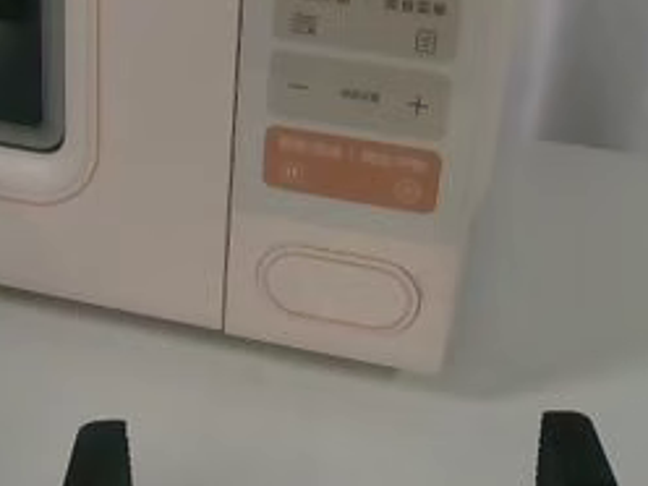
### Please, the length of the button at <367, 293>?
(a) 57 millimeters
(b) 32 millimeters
(a) 57 millimeters

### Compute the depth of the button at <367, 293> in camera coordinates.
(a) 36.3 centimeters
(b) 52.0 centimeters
(a) 36.3 centimeters

